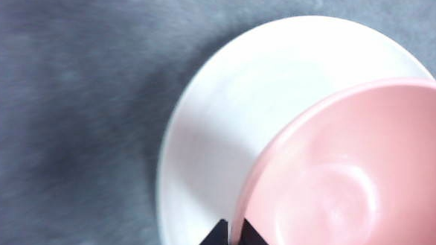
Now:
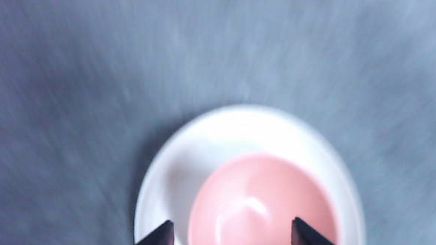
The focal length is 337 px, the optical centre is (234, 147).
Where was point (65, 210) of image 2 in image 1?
[58, 150]
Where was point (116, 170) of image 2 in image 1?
[131, 96]
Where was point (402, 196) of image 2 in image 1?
out of view
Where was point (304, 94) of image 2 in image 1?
[398, 4]
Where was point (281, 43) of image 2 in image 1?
out of view
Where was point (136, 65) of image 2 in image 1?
out of view
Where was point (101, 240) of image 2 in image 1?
[110, 196]
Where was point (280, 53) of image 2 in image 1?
out of view
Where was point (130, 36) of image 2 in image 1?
out of view
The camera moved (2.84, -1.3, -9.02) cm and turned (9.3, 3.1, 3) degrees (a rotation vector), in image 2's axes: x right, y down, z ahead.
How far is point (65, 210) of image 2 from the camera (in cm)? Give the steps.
In image 1: (58, 150)
Lens distortion: small
Corrected for the turn = (58, 150) rotated by (-9.3, -3.1, -3) degrees = (33, 216)
Disparity in x = 33 - 65 = -32 px
Pixels from centre = 33 - 234 = -201 px
Depth = (focal length · move right - pixels from centre · move ahead) / disparity = (337 · 2.84 - (-201) · (-9.02)) / (-32) = (957.08 - 1813.02) / (-32) = -855.94 / (-32) = 26.7 cm
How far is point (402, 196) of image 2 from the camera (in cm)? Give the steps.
In image 1: out of view, so can't triangulate
Depth ≈ 37.2 cm
